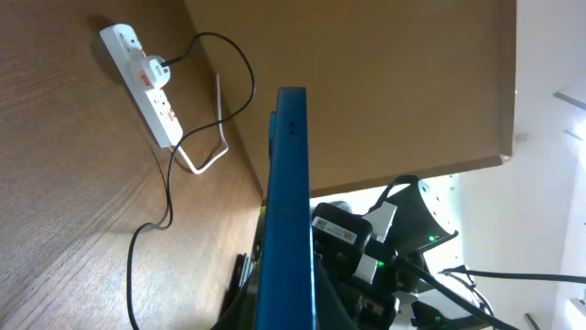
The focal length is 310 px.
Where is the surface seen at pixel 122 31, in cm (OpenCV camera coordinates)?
(-27.0, -21.0, 48.0)

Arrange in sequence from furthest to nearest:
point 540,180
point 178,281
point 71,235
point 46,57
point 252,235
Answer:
point 540,180 → point 252,235 → point 178,281 → point 46,57 → point 71,235

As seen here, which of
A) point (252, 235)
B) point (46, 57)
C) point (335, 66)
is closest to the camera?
point (46, 57)

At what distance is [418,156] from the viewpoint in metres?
0.941

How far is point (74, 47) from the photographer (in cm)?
41.2

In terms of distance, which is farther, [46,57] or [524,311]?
[524,311]

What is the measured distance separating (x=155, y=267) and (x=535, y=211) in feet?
11.519

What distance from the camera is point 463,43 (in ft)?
2.536

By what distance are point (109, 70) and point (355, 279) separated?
46.7 centimetres

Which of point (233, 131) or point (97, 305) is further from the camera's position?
point (233, 131)

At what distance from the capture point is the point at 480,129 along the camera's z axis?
876 millimetres

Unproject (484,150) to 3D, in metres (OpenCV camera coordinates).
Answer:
(0.574, -0.044, 0.906)

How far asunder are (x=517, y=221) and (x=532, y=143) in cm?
82.3

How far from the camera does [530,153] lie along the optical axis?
8.643 feet

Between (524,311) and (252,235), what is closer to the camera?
(252,235)

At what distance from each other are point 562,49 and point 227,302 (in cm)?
292.1

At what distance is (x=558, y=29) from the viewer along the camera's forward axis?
2.191 m

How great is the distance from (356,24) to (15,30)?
0.682m

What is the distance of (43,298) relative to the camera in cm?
30.0

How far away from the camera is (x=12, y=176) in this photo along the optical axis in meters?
0.299

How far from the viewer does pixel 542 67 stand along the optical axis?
231.8cm

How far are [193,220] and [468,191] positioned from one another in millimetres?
2935

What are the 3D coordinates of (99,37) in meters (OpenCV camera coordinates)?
(-0.295, -0.195, 0.464)
